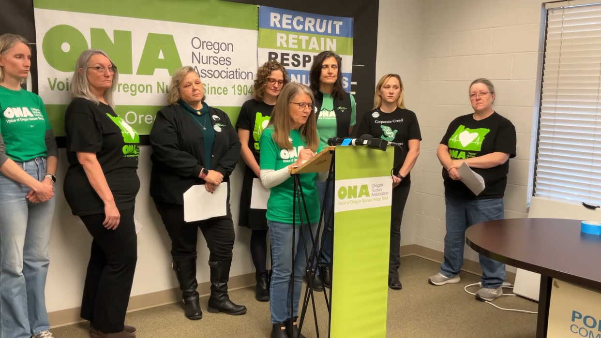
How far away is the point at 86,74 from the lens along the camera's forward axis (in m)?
2.55

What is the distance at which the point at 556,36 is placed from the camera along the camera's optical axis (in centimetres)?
347

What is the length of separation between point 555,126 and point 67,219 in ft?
11.3

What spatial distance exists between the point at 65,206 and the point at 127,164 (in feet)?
1.87

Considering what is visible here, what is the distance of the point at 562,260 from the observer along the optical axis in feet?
6.23

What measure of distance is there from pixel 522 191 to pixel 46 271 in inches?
131

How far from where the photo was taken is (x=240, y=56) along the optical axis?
11.1 feet

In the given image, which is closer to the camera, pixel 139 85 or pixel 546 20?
pixel 139 85

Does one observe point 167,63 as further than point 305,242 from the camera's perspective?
Yes

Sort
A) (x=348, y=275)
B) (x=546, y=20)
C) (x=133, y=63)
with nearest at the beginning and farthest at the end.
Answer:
(x=348, y=275)
(x=133, y=63)
(x=546, y=20)

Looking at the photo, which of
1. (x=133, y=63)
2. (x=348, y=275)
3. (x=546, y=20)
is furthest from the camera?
(x=546, y=20)

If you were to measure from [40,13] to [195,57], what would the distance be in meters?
0.93

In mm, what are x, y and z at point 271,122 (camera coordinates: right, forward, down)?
(-152, 2500, -246)

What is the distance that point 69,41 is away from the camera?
9.01ft

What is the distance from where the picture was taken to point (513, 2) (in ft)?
12.1

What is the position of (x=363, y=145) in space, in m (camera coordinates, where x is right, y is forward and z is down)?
(0.28, 2.08, -0.10)

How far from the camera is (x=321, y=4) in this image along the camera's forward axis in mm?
3725

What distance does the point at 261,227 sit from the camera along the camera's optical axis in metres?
3.34

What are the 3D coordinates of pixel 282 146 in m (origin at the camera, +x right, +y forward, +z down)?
(-0.09, 2.44, -0.12)

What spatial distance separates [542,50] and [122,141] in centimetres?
305

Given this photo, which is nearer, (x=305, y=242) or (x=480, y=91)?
(x=305, y=242)

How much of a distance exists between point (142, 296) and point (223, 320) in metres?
0.60

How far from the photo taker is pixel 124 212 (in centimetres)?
261
